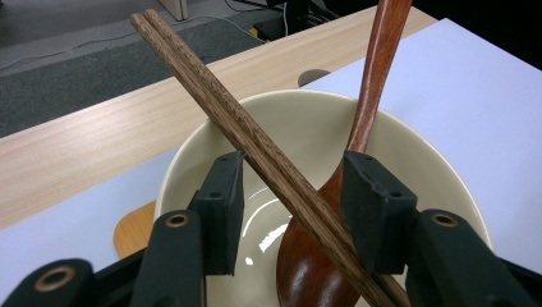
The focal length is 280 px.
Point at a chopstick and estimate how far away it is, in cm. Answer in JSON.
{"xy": [382, 292], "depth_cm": 7.2}
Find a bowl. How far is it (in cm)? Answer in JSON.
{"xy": [306, 118], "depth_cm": 14.3}
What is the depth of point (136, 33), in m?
1.355
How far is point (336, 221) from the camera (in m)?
0.080
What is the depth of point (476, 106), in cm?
25.5
